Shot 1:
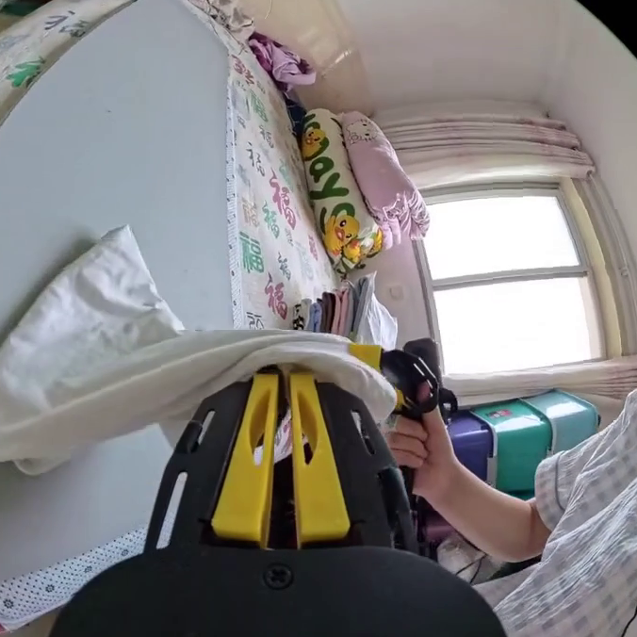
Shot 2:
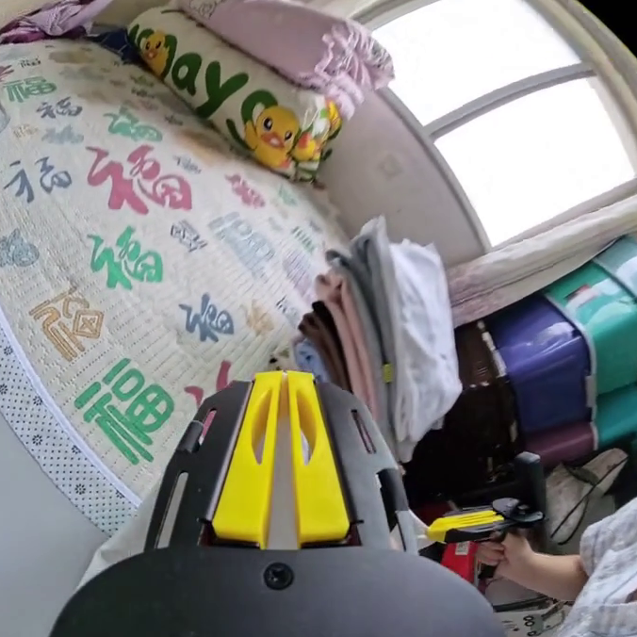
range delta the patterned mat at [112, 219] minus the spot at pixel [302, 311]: -10.0 in.
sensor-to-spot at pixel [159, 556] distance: 1.3 in.
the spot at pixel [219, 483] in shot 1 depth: 2.4 in.
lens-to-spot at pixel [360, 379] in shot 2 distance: 14.9 in.
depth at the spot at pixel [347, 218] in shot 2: 47.0 in.
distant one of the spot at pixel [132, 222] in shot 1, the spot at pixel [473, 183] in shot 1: The spot at pixel [473, 183] in shot 1.
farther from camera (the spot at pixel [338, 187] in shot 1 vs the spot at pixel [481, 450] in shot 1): The spot at pixel [338, 187] in shot 1.
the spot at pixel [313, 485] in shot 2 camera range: 2.5 in.
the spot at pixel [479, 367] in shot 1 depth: 62.0 in.
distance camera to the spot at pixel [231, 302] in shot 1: 17.1 in.
